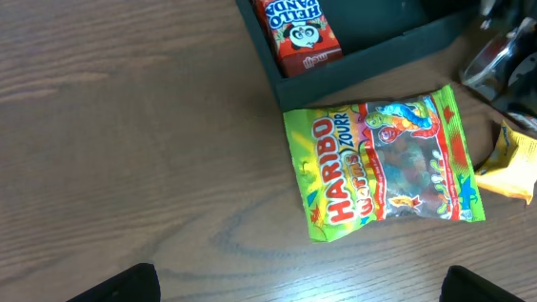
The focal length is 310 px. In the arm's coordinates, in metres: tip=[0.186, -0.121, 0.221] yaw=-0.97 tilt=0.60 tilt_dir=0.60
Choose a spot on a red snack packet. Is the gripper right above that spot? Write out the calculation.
Red snack packet: pixel (293, 20)
Spot straight below the gripper: (295, 235)
Gap right in the picture ~ -0.004 m
Gap up in the picture ~ 0.205 m
Picture right, in the arm's axes = (cos(yaw), sin(yaw)) = (cos(-0.97), sin(-0.97)) = (0.565, -0.825)
Picture up, in the arm's axes = (-sin(yaw), cos(yaw)) = (0.825, 0.565)
Move = gap right * picture right + gap up * picture up = -0.004 * (0.565, -0.825) + 0.205 * (0.825, 0.565) = (0.167, 0.119) m
Target = tip + move = (0.186, -0.121) + (0.167, 0.119) = (0.353, -0.002) m
Length of the move = sqrt(0.167**2 + 0.119**2) = 0.205 m
Lined up (within 0.02 m)? 0.205 >= 0.02, so no
